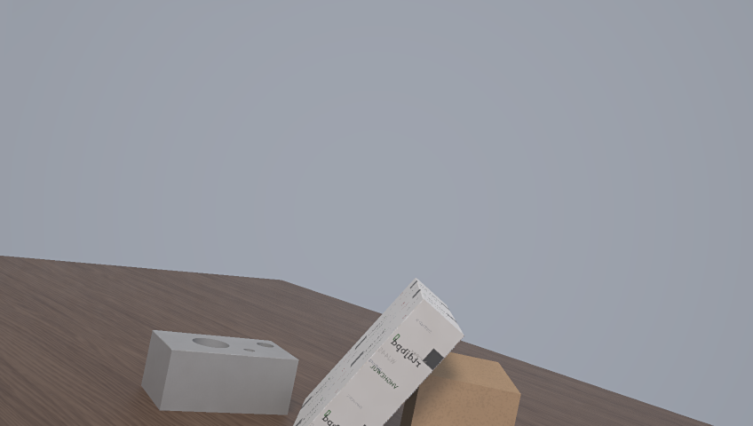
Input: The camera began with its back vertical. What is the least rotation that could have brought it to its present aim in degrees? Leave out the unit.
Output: 0
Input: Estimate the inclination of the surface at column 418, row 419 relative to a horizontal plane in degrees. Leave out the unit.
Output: 90
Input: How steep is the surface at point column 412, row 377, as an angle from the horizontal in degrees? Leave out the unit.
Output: 90
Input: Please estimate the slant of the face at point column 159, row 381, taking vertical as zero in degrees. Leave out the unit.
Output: 0
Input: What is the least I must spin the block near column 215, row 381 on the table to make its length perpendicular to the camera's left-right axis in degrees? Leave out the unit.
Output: 59
